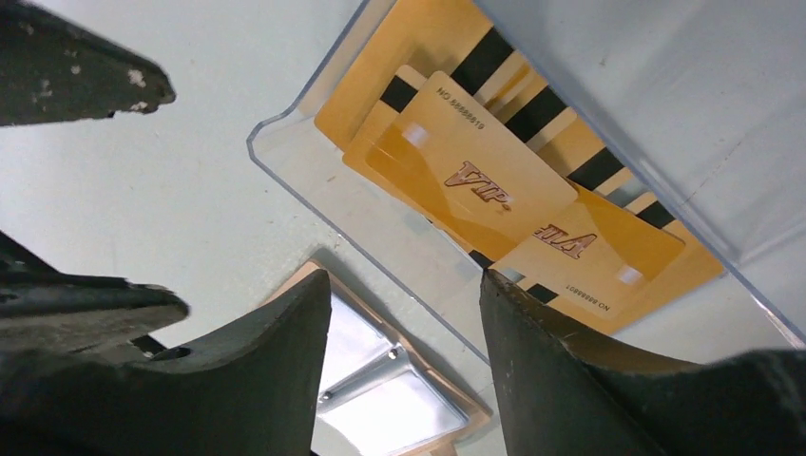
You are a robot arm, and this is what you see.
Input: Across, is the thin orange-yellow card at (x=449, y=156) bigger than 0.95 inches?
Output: Yes.
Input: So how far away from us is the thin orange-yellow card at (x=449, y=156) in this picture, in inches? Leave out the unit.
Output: 7.2
